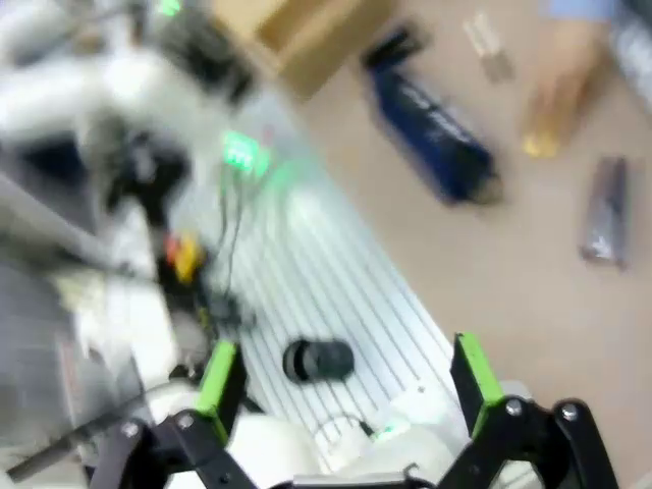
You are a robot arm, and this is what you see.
(1) The navy pouch at (433,127): more than 61 cm from the lens or not?
Solution: nope
(2) Camera-to-spot at (420,177) range?
Solution: roughly 47.9 cm
(3) What is the distance between the camera and the spot at (325,23)?
Solution: roughly 55.1 cm
(4) Can you see whether the spot at (196,270) or the spot at (194,428) is farther from the camera?
Solution: the spot at (196,270)
(5) What is the depth value of the spot at (309,372)?
Solution: roughly 57.7 cm
(6) Need depth of the spot at (408,290) from the camera.
Solution: roughly 60.4 cm
